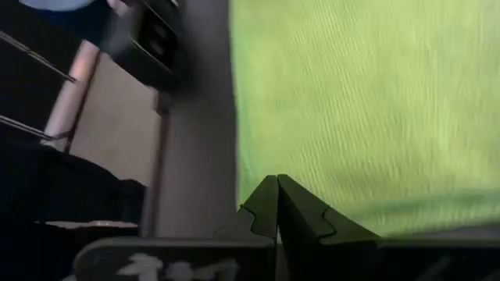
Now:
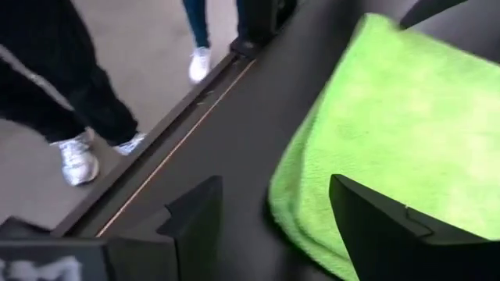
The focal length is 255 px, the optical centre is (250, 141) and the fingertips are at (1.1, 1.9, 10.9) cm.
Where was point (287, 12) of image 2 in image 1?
[171, 51]
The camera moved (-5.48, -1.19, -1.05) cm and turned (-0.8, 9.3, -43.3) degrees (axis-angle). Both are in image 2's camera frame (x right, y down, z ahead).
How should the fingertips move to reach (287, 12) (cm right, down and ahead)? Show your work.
Match in image 1: (171, 51)
Lens distortion: small
With the camera's turn undone = (171, 51) rotated by (0.8, -9.3, 43.3) degrees = (217, -3)
Disparity in x = 217 - 287 = -70 px
Pixels from centre = 217 - 250 = -33 px
Depth = (focal length * move right - pixels from centre * move ahead) / disparity = (255 * (-5.48) - (-33) * (-1.05)) / (-70) = (-1397.4 - 34.65) / (-70) = -1432.05 / (-70) = 20.5 cm
Right of the camera = (x - centre x) * depth / focal length = (287 - 250) * 20.5 / 255 = 3.0 cm
Down from the camera = (y - centre y) * depth / focal length = (12 - 141) * 20.5 / 255 = -10.4 cm
From the fingertips = (right, down, depth) - fingertips = (3.0, -10.4, 20.5) - (1.1, 1.9, 10.9) = (1.9, -12.3, 9.6) cm
Is that point where the fingertips would close? no
